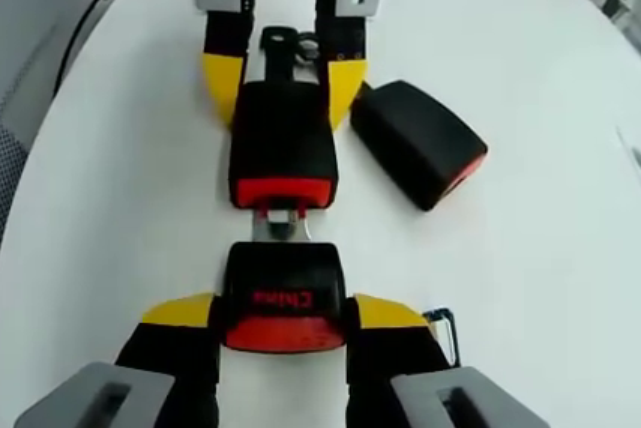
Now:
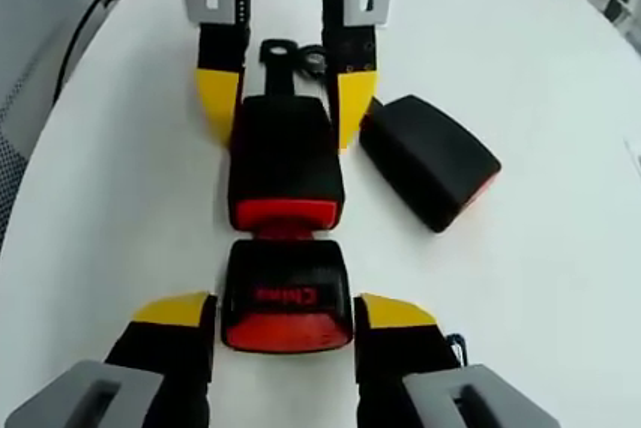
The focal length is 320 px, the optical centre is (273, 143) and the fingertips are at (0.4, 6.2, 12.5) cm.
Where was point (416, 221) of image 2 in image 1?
[405, 199]
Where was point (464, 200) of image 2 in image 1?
[451, 179]
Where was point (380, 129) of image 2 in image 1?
[370, 112]
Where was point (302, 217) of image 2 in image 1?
[298, 195]
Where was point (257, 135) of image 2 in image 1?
[257, 118]
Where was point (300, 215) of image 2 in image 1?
[297, 194]
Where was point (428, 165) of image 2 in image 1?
[415, 145]
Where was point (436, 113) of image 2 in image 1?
[424, 97]
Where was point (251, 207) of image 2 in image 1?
[251, 186]
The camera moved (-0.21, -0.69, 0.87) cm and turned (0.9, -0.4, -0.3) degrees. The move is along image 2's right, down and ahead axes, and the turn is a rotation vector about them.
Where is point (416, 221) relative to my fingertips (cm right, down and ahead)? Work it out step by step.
In image 1: (405, 199)
Lens distortion: too large to triangulate
Depth ≈ 15.9 cm
Right of the camera ≈ 7.9 cm
Down from the camera ≈ 4.3 cm
From the fingertips = (right, down, depth) - fingertips = (7.9, 4.3, 15.9) - (0.4, 6.2, 12.5) = (7.5, -1.9, 3.4) cm
Between the fingers? no
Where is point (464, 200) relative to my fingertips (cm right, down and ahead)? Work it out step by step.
In image 1: (451, 179)
Lens distortion: too large to triangulate
Depth ≈ 13.5 cm
Right of the camera ≈ 9.4 cm
Down from the camera ≈ 2.8 cm
From the fingertips = (right, down, depth) - fingertips = (9.4, 2.8, 13.5) - (0.4, 6.2, 12.5) = (9.0, -3.4, 1.0) cm
Between the fingers? no
